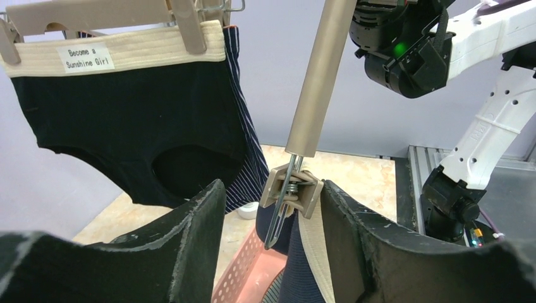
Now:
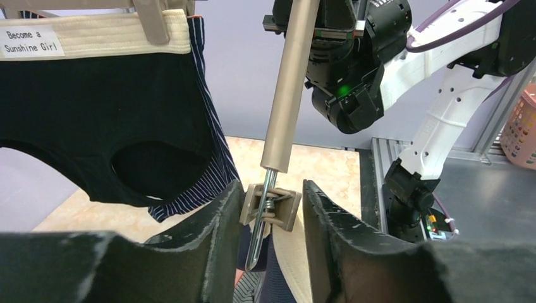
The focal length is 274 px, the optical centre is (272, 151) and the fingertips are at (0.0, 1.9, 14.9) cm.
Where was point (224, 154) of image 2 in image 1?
[257, 157]
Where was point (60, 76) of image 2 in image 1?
[110, 87]
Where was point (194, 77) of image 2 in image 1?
[230, 84]
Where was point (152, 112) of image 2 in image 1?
[190, 118]
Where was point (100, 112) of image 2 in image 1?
[143, 119]
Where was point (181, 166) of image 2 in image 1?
[216, 169]
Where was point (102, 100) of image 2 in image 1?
[145, 107]
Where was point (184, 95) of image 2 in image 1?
[220, 101]
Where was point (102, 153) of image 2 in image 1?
[144, 158]
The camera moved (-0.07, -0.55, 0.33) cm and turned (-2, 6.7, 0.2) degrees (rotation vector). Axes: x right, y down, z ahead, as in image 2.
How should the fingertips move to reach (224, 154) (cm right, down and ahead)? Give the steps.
Same point in image 1: (257, 157)
Lens distortion: small
Without the rotation = (257, 157) rotated by (2, -6.7, -0.2) degrees = (225, 148)
Parallax in y = 148 - 154 = -6 px, too small to triangulate
Estimated depth: about 30.4 cm
Right of the camera = (x - centre x) * depth / focal length = (224 - 272) * 30.4 / 274 = -5.3 cm
Down from the camera = (y - centre y) * depth / focal length = (154 - 151) * 30.4 / 274 = 0.3 cm
Offset = (right, down, depth) - fingertips = (-5.3, 0.3, 30.4) - (0.0, 1.9, 14.9) = (-5.3, -1.6, 15.5) cm
Would the fingertips close on that exact spot? no
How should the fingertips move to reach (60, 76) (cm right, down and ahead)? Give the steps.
Same point in image 1: (110, 87)
Lens distortion: small
Without the rotation = (110, 87) rotated by (2, -6.7, -0.2) degrees = (61, 72)
Parallax in y = 72 - 76 = -4 px, too small to triangulate
Estimated depth: about 26.9 cm
Right of the camera: about -21.1 cm
Down from the camera: about -7.5 cm
Offset = (right, down, depth) - fingertips = (-21.1, -7.5, 26.9) - (0.0, 1.9, 14.9) = (-21.1, -9.4, 12.0) cm
Would the fingertips close on that exact spot? no
